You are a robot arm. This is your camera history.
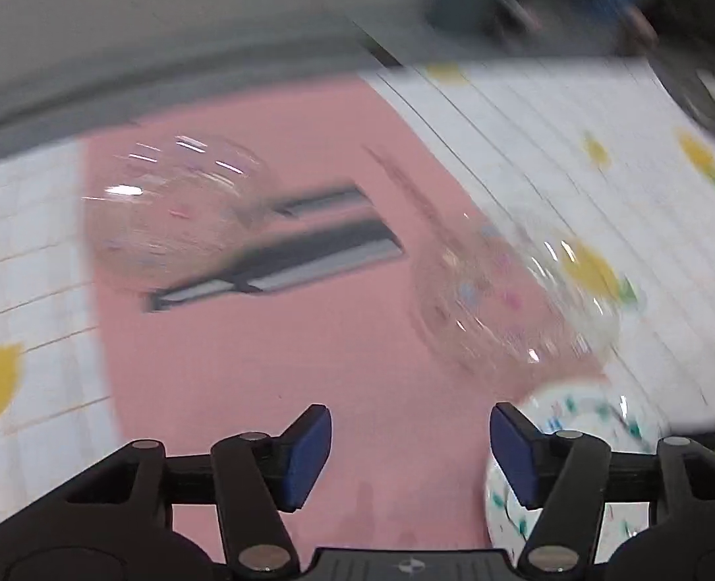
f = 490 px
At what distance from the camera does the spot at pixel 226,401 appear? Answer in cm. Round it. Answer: I'd estimate 25 centimetres.
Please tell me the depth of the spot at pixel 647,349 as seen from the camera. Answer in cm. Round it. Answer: It's 31 centimetres away.
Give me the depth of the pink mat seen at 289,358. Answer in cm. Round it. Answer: It's 27 centimetres away.
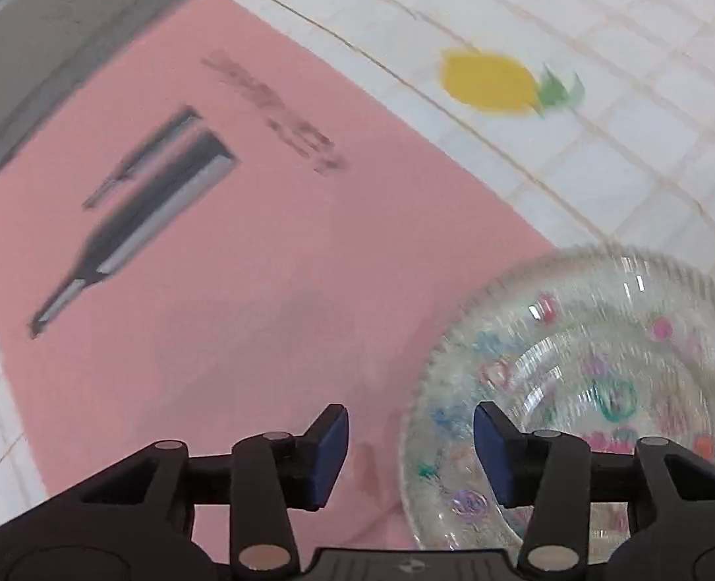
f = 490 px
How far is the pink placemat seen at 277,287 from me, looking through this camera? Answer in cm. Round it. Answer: 21 centimetres from the camera.
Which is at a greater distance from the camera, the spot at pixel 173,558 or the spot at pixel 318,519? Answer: That's the spot at pixel 318,519.
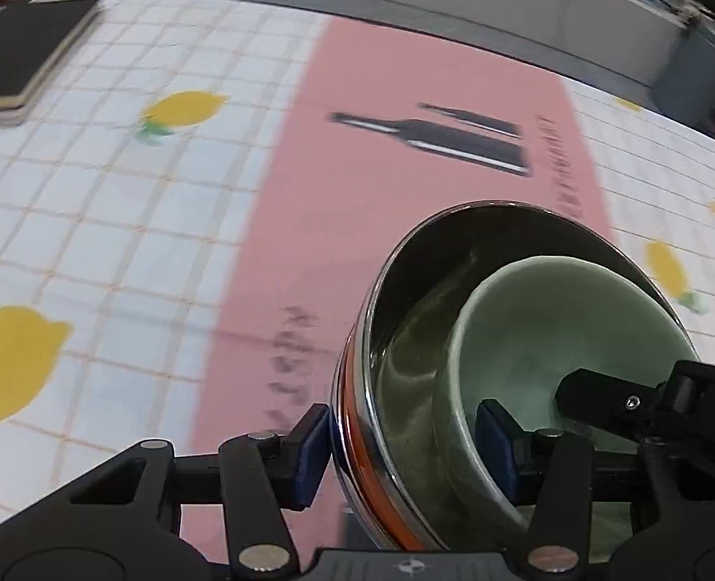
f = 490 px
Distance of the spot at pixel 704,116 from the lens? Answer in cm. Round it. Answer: About 136 centimetres from the camera.
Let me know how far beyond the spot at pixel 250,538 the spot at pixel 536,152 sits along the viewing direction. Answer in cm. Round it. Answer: Depth difference is 35 centimetres.
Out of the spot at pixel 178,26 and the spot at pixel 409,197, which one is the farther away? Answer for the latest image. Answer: The farther one is the spot at pixel 178,26.
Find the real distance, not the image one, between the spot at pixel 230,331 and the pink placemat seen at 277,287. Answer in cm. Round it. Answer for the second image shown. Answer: It comes to 3 centimetres.
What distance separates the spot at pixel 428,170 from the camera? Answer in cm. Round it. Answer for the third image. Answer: Its depth is about 38 centimetres.
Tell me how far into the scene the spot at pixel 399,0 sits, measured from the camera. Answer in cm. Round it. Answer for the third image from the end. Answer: Somewhere near 152 centimetres.
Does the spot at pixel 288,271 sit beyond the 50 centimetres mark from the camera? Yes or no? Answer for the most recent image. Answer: no
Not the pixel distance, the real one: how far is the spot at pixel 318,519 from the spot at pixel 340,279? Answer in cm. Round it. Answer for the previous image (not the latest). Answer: It's about 10 centimetres.
